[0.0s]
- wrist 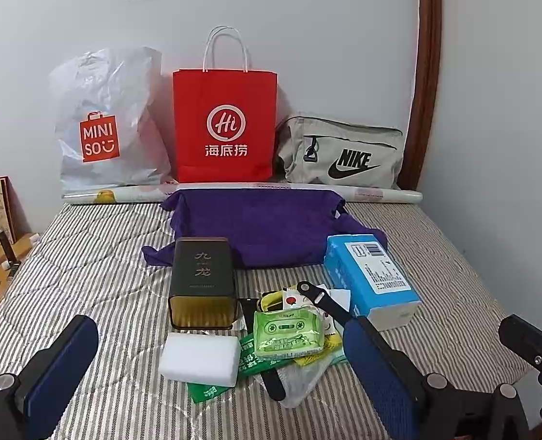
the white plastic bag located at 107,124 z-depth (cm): 50.9
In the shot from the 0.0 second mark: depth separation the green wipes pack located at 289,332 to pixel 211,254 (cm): 8.5
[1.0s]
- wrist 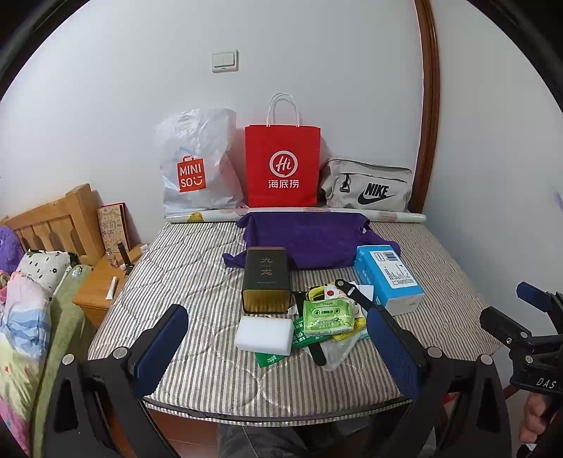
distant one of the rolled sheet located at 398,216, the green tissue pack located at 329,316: rolled sheet
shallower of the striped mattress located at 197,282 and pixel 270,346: pixel 270,346
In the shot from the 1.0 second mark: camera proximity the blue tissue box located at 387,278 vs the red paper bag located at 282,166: blue tissue box
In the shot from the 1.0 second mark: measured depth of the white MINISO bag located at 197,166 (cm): 54.9
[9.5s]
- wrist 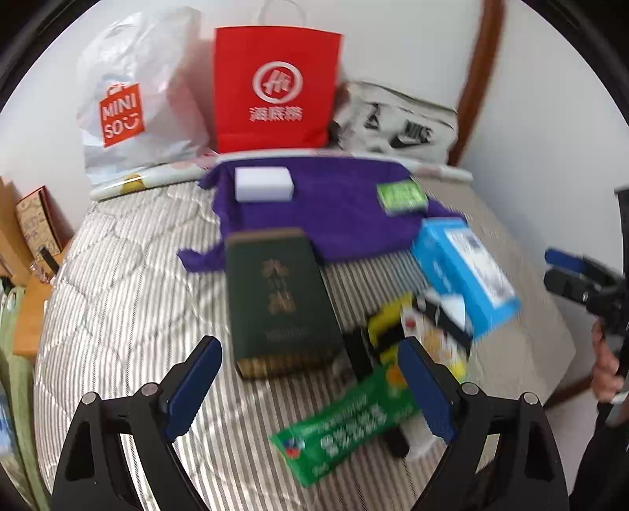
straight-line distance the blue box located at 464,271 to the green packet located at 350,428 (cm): 20.0
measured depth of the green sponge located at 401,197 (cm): 34.2
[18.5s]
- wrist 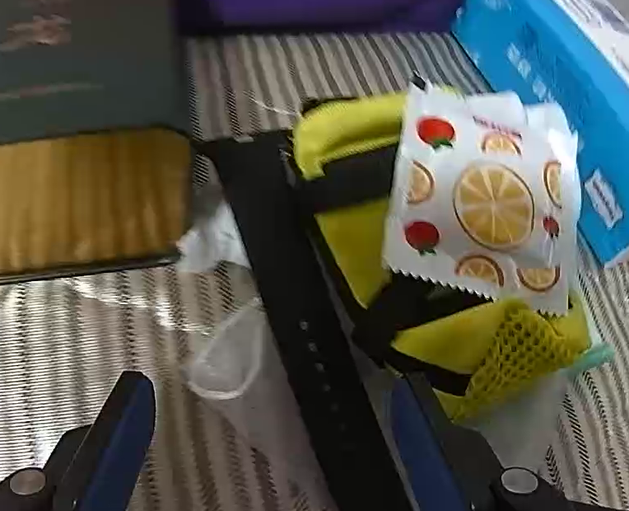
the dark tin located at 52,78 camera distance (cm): 10.2
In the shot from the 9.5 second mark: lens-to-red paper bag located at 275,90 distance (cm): 33.9
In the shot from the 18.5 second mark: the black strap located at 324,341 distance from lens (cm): 13.9
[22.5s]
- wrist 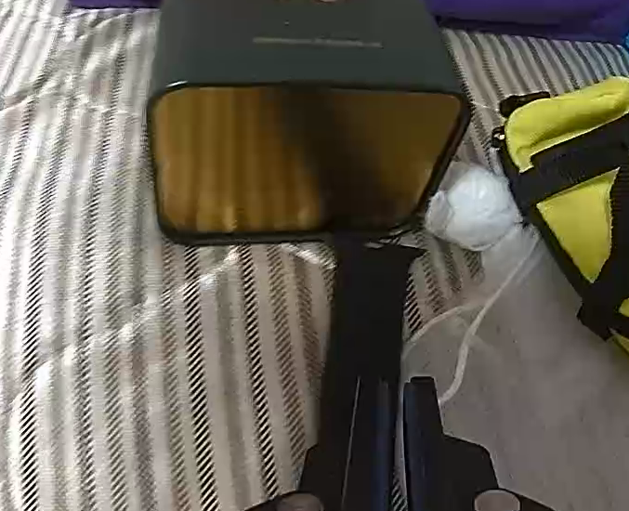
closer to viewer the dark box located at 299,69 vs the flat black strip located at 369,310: dark box
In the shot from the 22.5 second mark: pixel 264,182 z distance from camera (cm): 14.9
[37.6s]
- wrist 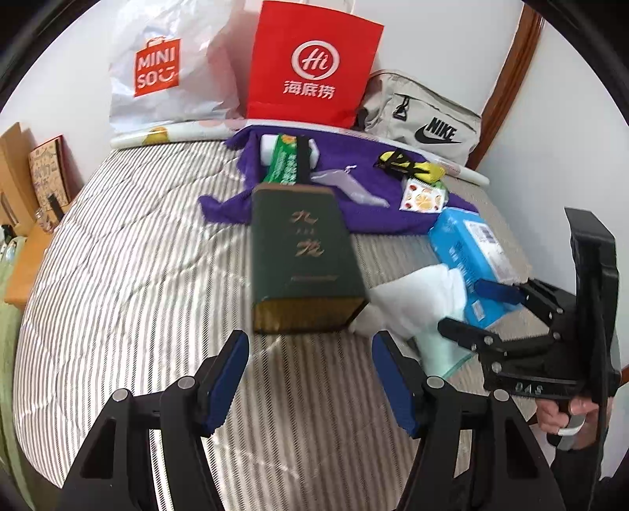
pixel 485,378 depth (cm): 11.1
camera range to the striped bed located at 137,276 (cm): 19.2
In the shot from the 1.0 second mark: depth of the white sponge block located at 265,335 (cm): 28.8
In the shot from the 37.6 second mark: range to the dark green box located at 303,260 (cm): 16.2
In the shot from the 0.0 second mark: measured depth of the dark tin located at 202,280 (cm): 33.7
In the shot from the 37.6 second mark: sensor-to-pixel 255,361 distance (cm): 17.7
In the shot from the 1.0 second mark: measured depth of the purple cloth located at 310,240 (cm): 55.4
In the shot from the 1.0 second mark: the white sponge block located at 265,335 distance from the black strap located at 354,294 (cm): 16.5
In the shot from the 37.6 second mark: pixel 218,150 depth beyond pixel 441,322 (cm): 16.0
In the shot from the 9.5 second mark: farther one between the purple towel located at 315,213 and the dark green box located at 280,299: purple towel
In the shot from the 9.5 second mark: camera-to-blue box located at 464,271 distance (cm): 23.1
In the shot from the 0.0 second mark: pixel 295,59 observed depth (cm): 69.3
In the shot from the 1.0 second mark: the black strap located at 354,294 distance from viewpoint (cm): 34.7
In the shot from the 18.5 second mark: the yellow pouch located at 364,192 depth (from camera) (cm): 14.2
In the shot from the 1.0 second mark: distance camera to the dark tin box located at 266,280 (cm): 34.5
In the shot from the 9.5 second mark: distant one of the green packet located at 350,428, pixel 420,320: pixel 420,320
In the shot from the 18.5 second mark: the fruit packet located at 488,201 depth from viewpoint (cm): 14.3
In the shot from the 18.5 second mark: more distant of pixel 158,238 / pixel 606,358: pixel 606,358
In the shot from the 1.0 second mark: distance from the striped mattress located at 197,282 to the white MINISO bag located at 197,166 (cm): 32.8
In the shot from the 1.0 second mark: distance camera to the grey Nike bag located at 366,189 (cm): 64.6
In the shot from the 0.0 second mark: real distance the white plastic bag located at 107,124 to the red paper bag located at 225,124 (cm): 25.3
